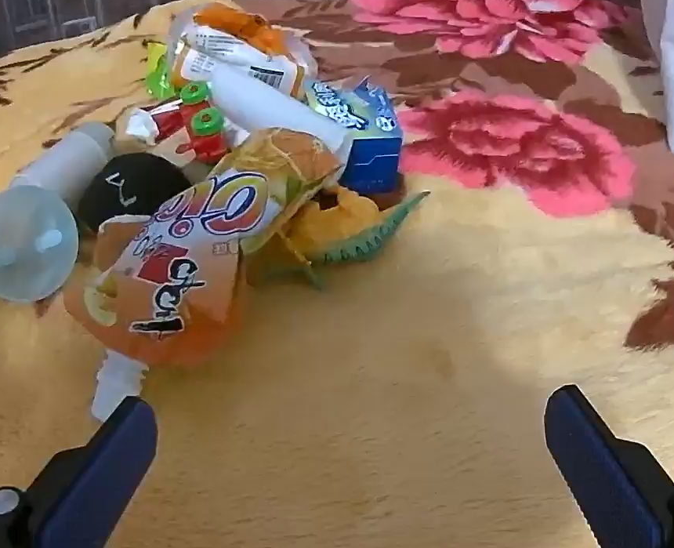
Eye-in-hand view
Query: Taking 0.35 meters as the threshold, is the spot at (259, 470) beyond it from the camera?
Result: no
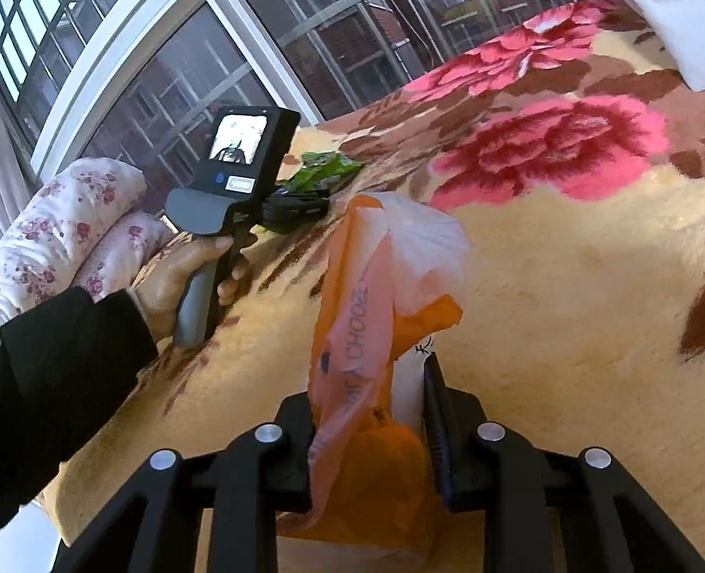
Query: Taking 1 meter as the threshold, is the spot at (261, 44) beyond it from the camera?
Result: no
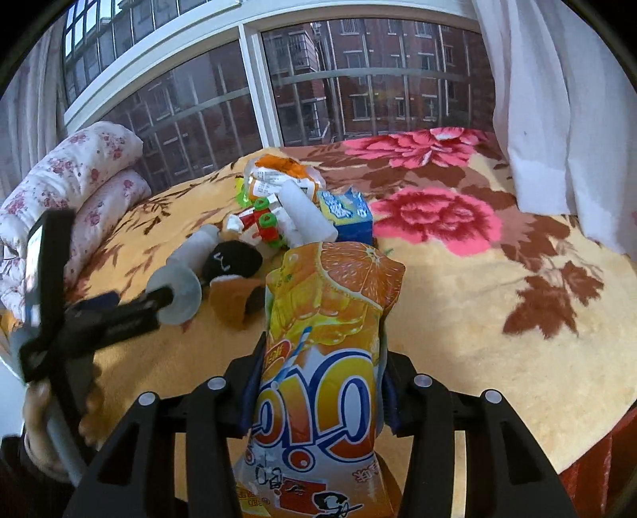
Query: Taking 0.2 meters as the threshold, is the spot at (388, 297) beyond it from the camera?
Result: no
